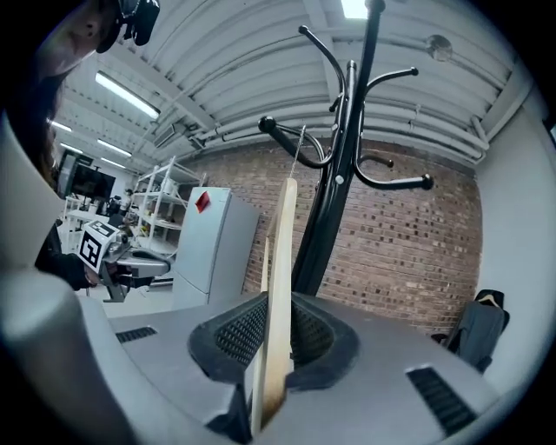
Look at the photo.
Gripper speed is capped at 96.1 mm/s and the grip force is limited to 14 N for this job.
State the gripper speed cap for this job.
96.1 mm/s
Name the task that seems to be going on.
Hanging a hanger on a coat stand
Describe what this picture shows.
A fisheye view from a gripper shows a wooden hanger with a metal hook held up near a black coat stand, with a brick wall, a pale fridge-like cabinet and white shelves behind.
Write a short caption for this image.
A gripper lifts a wooden hanger toward a black coat stand in a room with a brick wall.
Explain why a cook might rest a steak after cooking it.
Resting lets the juices settle in the meat so that fewer run out when it is cut.
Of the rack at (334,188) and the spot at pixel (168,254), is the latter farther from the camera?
Yes
